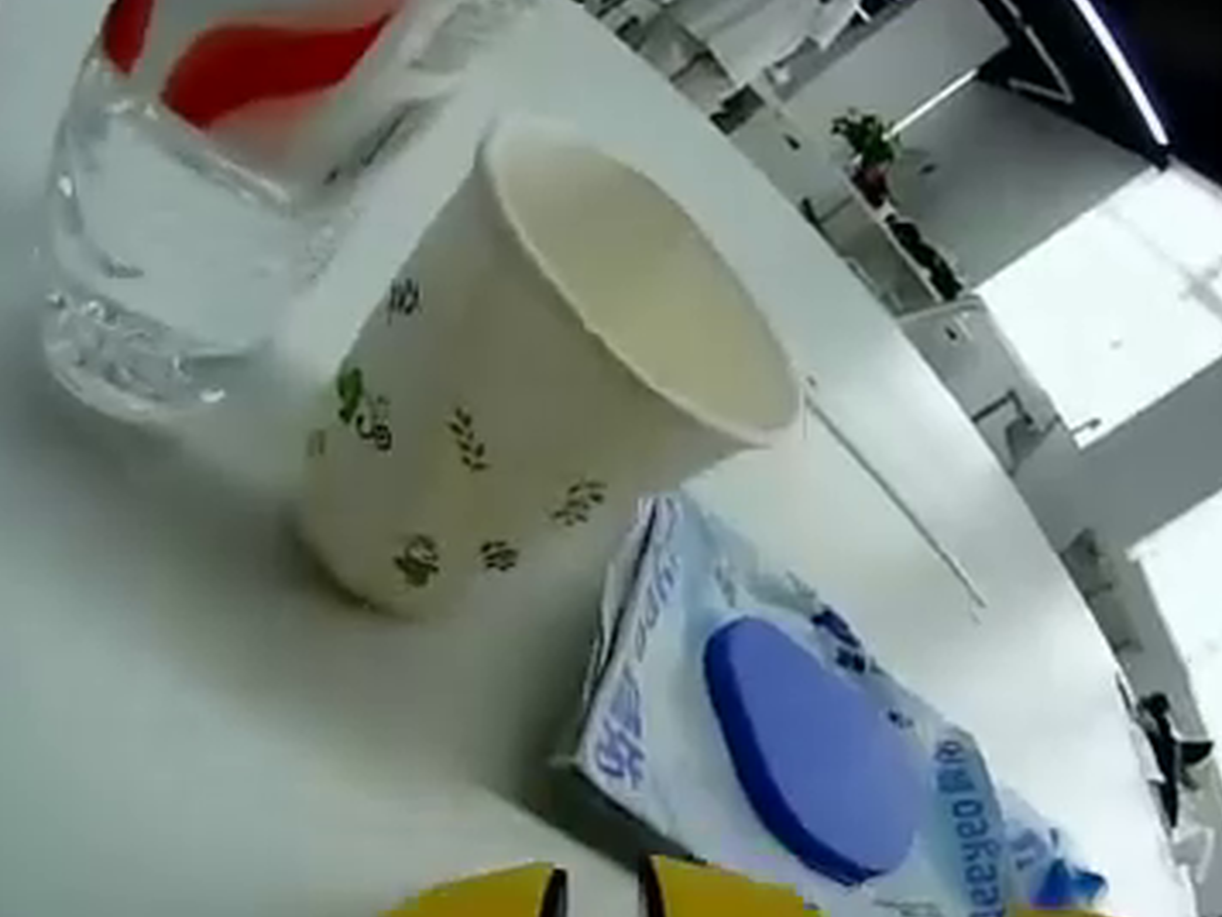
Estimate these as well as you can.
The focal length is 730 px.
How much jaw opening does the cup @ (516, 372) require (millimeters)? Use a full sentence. The cup @ (516, 372) has a width of 51 mm.
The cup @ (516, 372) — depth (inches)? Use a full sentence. The camera is separated from the cup @ (516, 372) by 3.5 in.
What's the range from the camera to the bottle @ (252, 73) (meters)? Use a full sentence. The z-distance from the camera to the bottle @ (252, 73) is 0.066 m.
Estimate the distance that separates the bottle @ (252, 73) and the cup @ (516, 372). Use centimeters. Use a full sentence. The segment joining the bottle @ (252, 73) and the cup @ (516, 372) has a length of 5.3 cm.
